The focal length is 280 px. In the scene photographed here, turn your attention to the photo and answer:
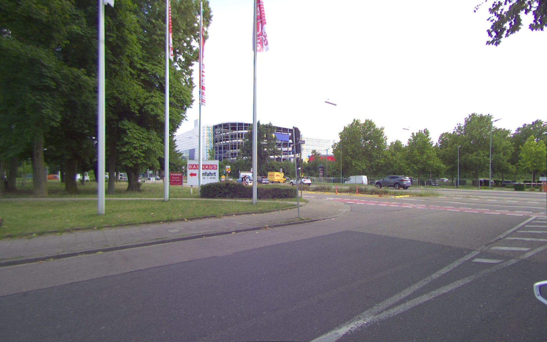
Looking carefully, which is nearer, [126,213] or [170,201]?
[126,213]

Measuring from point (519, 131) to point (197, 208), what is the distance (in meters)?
88.3

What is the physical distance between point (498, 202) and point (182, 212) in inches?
633

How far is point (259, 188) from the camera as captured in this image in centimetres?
1647

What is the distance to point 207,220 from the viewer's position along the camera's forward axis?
9167 mm

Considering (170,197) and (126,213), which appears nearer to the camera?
(126,213)

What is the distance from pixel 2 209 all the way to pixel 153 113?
11.9m

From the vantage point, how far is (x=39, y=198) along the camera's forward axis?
13.2 meters

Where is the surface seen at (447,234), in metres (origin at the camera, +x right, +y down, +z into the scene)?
(4.32, 1.47, 7.02)

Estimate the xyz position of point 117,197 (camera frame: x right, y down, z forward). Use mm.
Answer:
(-7827, 1178, 13867)

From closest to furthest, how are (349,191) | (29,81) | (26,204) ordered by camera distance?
(29,81), (26,204), (349,191)

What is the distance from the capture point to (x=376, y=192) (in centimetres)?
2303

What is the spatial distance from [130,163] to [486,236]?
17.4 m

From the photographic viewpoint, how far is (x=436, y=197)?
18.2 m

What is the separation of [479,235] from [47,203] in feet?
51.3

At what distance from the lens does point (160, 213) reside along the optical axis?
9241 mm

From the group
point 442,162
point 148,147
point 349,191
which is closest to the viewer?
point 148,147

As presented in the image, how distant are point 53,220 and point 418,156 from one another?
236ft

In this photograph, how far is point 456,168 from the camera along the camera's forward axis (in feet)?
229

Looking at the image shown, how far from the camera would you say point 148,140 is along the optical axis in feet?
59.8

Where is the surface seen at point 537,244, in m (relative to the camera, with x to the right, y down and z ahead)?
(5.56, 1.46, 5.95)

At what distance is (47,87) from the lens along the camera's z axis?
38.5 feet

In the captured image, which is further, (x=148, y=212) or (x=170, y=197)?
(x=170, y=197)
